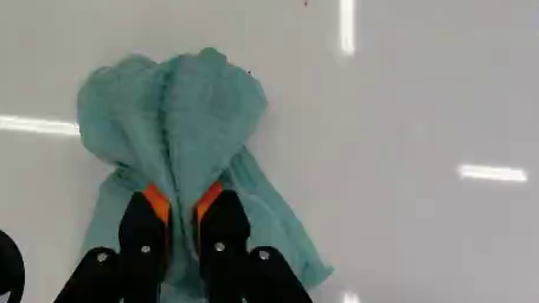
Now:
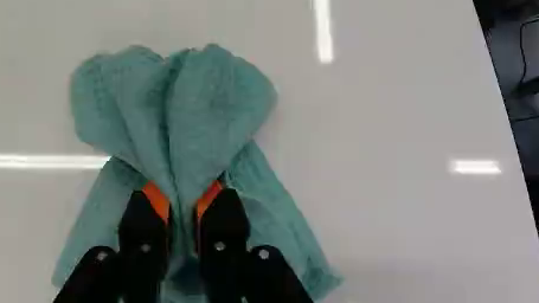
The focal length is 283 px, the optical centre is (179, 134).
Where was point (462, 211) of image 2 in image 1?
[500, 60]
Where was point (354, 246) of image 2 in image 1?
[412, 75]
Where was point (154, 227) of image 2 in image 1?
on the gripper
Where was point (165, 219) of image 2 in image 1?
on the gripper
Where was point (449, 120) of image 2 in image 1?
out of view
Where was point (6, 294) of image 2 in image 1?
hidden
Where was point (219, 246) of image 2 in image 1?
on the gripper
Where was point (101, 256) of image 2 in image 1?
on the gripper
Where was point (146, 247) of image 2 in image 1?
on the gripper
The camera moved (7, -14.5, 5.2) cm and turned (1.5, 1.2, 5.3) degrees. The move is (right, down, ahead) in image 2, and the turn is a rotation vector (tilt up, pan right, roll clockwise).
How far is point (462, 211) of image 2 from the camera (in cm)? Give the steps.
Same point in image 1: (500, 60)
Lens distortion: too large to triangulate
Depth ~ 20.6 cm
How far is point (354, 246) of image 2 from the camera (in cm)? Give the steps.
Same point in image 1: (412, 75)
Lens distortion: small
Corrected for the turn = (412, 75) rotated by (-1.5, -1.2, -5.3) degrees = (395, 63)
Disparity in y = 63 - 246 = -183 px
Pixels from centre = 63 - 134 = -71 px
Depth = (focal length * move down - pixels from centre * move ahead) / disparity = (283 * (-14.5) - (-71) * 5.2) / (-183) = (-4103.5 - (-369.2)) / (-183) = -3734.3 / (-183) = 20.4 cm
